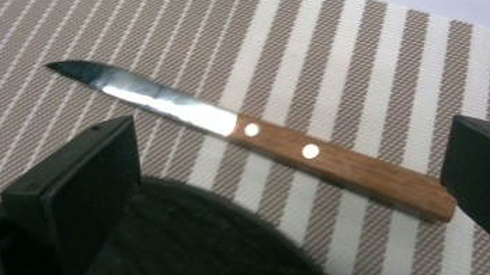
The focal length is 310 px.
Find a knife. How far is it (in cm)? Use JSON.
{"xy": [396, 185], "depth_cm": 12.5}
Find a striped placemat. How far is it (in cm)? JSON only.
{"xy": [353, 68], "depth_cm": 15.4}
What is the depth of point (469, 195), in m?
0.082
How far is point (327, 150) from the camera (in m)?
0.131
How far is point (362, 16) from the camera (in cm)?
16.5
